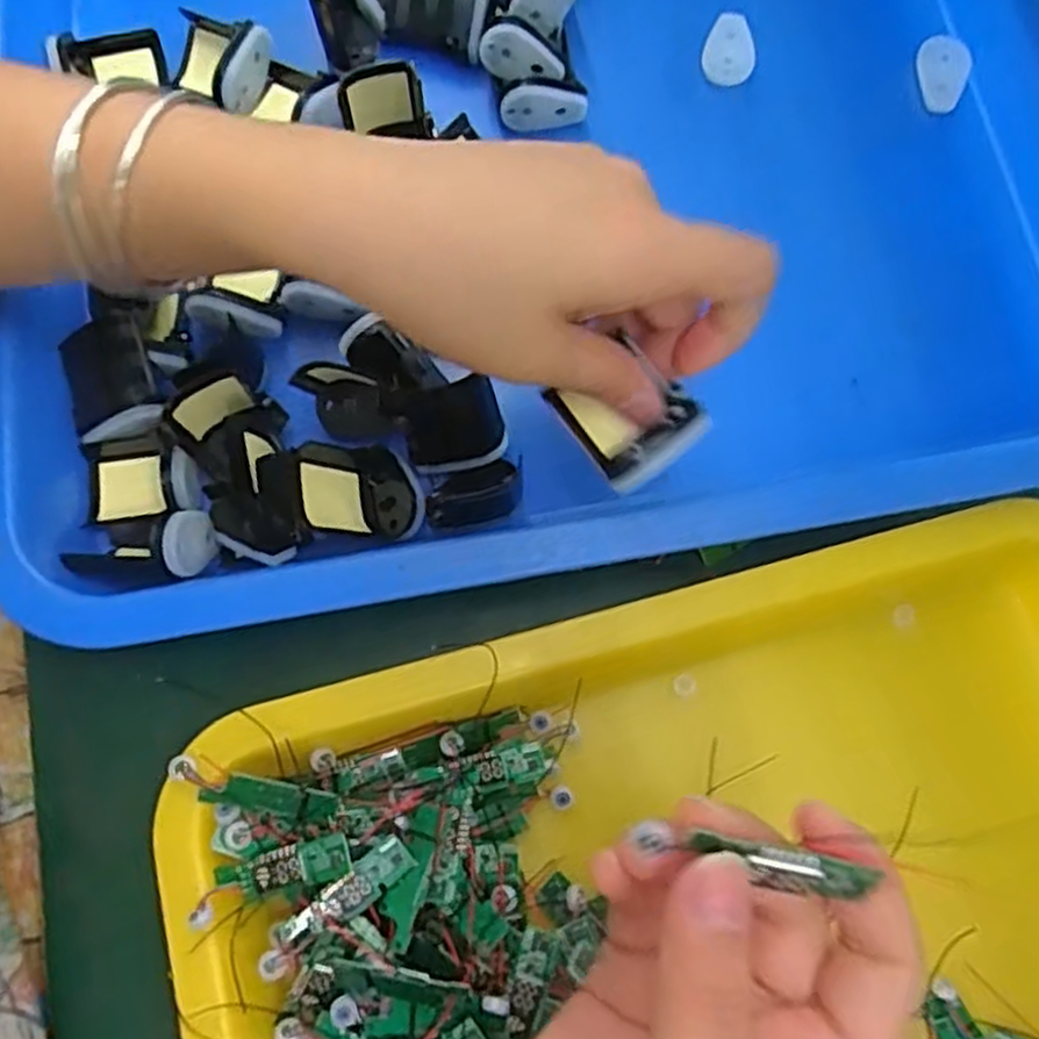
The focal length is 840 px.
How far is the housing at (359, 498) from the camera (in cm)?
29.5
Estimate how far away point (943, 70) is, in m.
0.353
